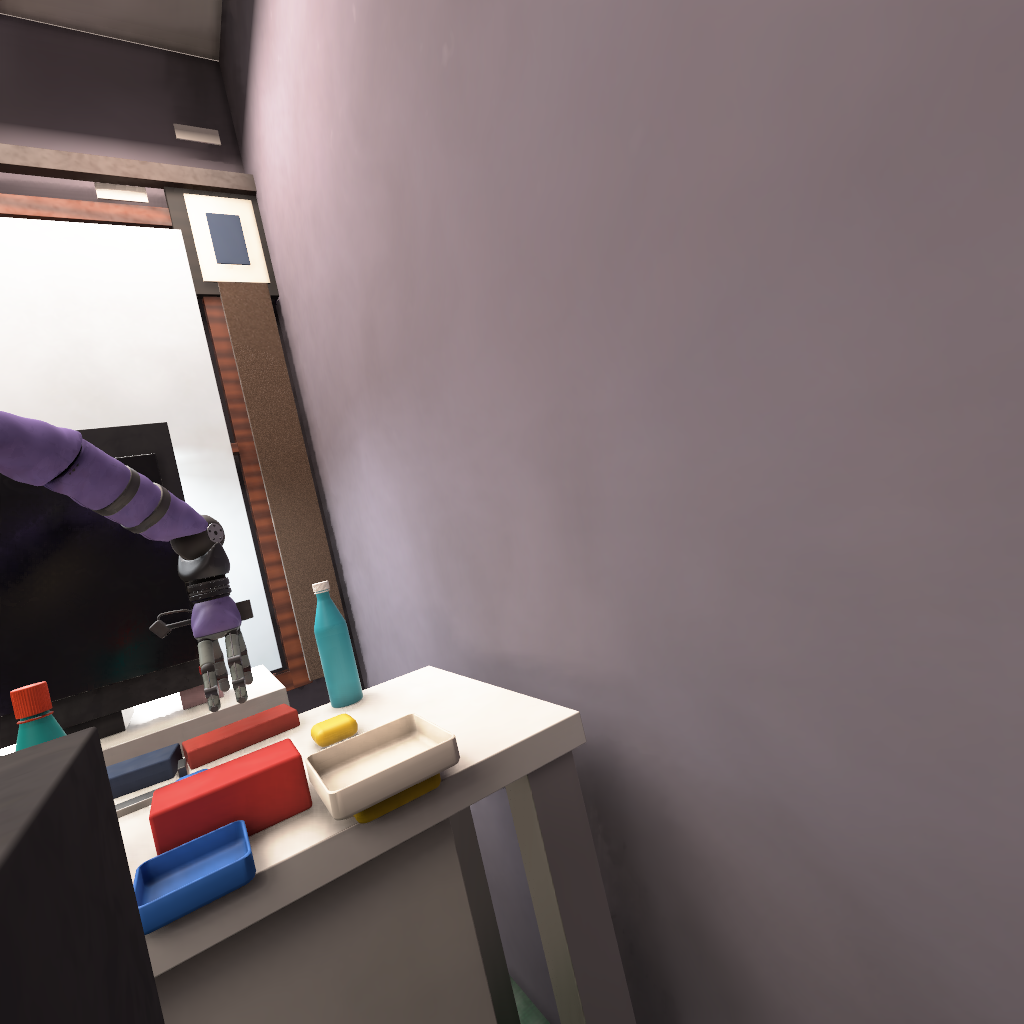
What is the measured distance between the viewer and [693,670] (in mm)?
599

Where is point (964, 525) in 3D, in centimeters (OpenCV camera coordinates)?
(30.8, 0.9, 36.8)

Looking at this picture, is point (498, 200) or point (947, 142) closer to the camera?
point (947, 142)

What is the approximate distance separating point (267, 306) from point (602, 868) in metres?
1.847

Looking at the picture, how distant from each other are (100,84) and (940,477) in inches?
98.14

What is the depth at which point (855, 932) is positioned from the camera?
496 millimetres

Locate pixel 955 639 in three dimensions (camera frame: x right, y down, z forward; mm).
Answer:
(316, 91, 386)

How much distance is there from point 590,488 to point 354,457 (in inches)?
38.16

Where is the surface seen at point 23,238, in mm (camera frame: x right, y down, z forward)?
(-1359, -761, 1506)

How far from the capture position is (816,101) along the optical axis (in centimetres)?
39.3

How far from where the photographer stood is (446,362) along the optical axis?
94.0 cm

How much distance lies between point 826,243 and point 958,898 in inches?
20.11

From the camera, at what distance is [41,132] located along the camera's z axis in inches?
64.23

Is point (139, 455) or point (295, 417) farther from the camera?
point (295, 417)

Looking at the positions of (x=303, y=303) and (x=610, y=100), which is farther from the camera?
(x=303, y=303)

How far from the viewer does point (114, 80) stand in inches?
68.83

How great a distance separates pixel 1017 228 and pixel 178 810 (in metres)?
0.795

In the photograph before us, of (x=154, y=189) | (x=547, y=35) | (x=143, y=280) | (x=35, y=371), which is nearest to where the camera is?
(x=547, y=35)

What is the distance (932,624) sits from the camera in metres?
0.396

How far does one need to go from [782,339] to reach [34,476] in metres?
0.830

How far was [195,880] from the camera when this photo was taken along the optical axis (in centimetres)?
44.6

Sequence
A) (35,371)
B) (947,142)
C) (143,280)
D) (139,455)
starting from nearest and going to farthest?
(947,142), (139,455), (35,371), (143,280)

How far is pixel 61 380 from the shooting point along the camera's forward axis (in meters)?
1.509
